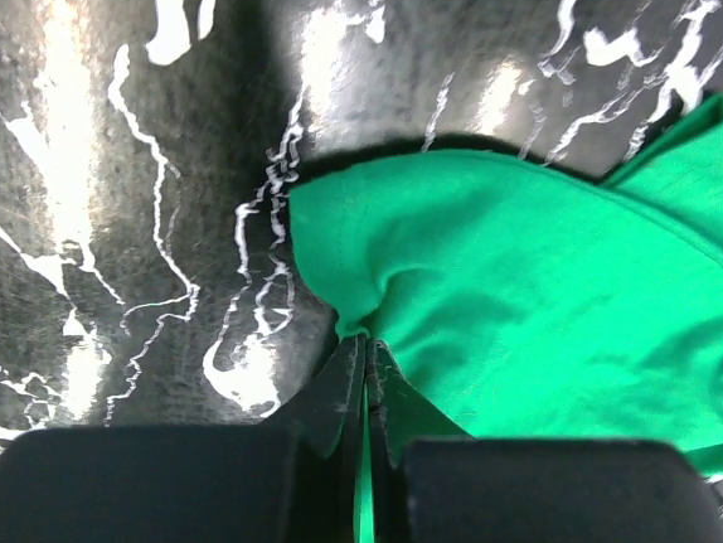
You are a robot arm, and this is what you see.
The image puts pixel (659, 348) at a depth of 20.3 centimeters.
The image puts pixel (282, 376) at a depth of 17.0 centimeters.
The image puts pixel (136, 378) at a depth of 15.4 centimeters.
